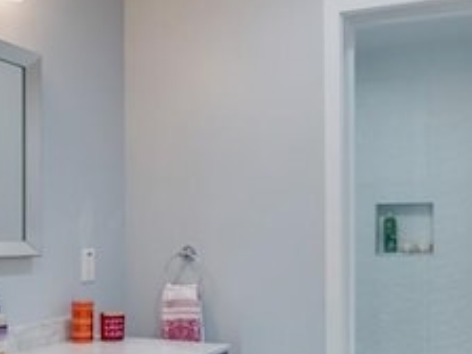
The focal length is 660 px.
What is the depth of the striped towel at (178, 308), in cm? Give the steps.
Endpoints: (181, 282), (181, 341)
True span ≈ 22.5 cm
Span in the image = 341 − 282 = 59 px
Distance from the camera = focal length × true span / span in the image = 660 × 22.5 / 59 = 251.7 cm
